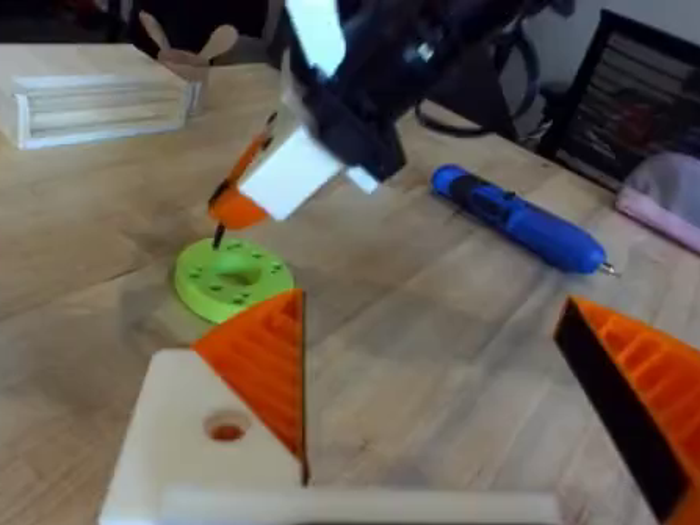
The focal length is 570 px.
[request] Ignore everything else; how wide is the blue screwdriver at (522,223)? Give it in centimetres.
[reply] 4.6 cm
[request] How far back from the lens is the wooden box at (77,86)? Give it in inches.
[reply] 22.0 in
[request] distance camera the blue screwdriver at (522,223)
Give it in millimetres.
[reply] 625 mm
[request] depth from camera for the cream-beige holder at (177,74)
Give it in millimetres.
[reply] 646 mm
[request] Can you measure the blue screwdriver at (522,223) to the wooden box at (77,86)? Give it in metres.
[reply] 0.484 m
